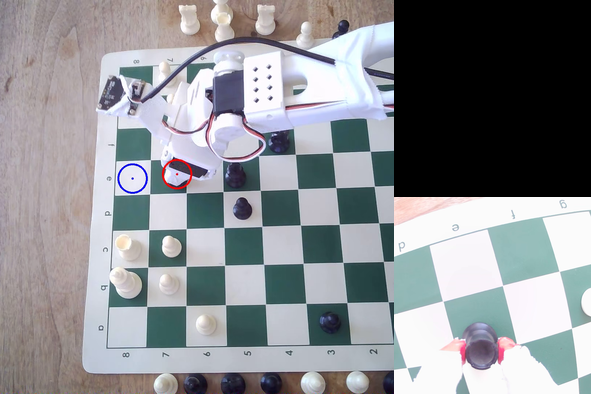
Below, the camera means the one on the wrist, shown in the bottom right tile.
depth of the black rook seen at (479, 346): 11 centimetres
